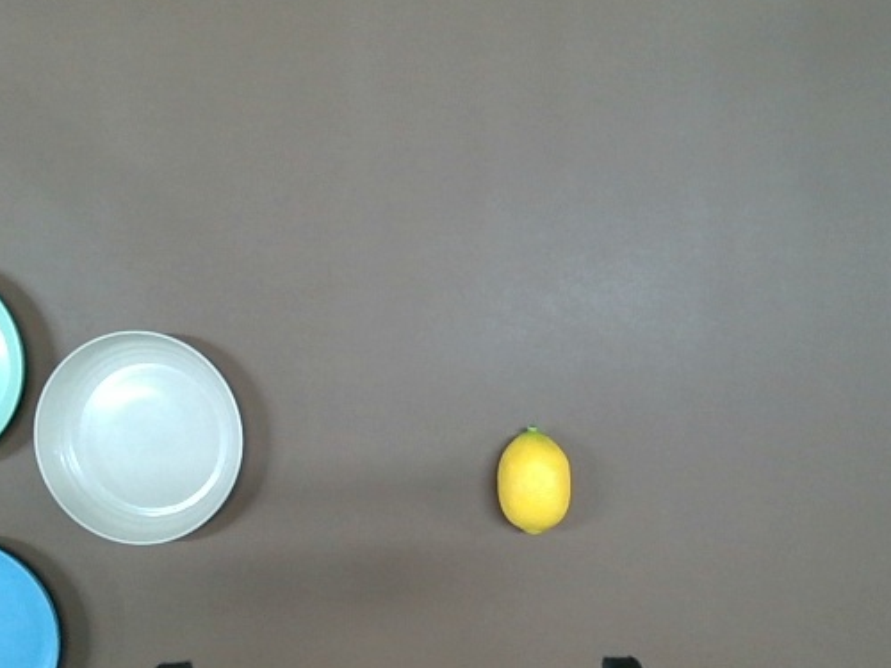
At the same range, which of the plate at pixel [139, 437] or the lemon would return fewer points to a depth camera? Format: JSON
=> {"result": "the lemon"}
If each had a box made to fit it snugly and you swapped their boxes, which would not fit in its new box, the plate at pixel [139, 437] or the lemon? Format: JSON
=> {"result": "the plate"}
